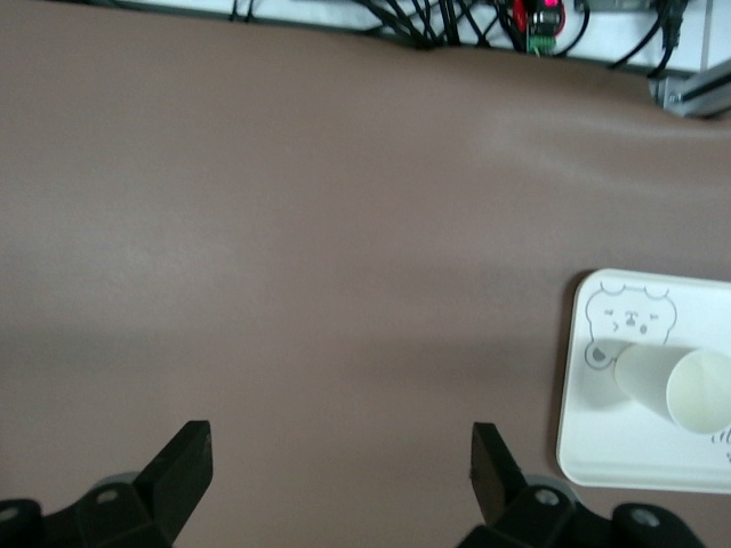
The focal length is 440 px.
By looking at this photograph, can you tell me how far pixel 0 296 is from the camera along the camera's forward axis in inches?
15.57

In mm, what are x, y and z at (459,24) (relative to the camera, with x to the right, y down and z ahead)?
(91, -256, 442)

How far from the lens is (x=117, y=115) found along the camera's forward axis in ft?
1.32

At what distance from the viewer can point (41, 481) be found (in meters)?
0.40

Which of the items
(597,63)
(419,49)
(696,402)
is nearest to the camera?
(696,402)

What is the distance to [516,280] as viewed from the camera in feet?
1.47

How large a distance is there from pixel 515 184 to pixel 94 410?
45.8 centimetres

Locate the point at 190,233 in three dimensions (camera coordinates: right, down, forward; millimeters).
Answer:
(-167, -42, 412)

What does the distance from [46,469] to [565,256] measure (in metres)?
0.54

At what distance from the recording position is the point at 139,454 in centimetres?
41.1

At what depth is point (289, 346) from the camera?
424 mm

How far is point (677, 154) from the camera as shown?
46.2 centimetres

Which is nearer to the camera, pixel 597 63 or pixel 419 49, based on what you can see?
pixel 419 49

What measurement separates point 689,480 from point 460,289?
12.70 inches

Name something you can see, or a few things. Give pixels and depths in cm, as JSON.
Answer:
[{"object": "tray", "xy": [594, 440], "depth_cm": 45.4}]

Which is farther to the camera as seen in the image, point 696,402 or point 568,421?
point 568,421

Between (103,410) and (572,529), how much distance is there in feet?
1.41

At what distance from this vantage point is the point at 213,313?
416 millimetres
